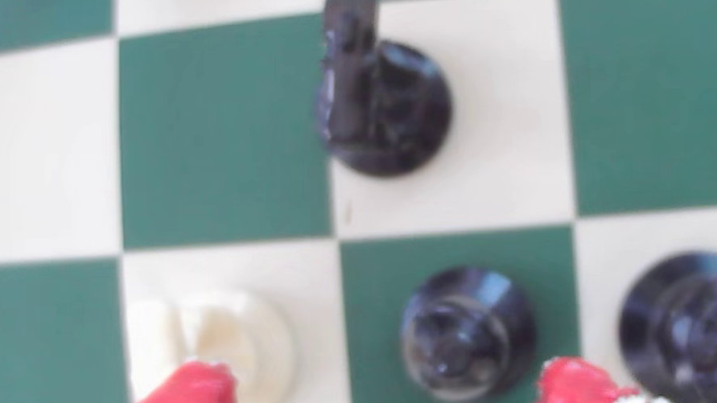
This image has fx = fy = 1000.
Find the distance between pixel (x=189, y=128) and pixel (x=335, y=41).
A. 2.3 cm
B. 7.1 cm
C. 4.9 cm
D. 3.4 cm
C
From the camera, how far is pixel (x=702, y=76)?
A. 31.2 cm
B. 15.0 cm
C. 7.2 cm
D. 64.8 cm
B
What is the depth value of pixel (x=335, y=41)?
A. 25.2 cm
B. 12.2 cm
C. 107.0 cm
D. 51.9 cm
B
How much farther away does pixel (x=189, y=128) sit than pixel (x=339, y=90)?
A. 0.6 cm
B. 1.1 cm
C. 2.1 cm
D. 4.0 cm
D
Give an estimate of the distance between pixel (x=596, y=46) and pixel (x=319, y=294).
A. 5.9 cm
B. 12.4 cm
A
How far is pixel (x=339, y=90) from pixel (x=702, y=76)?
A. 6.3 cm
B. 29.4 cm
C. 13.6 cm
A
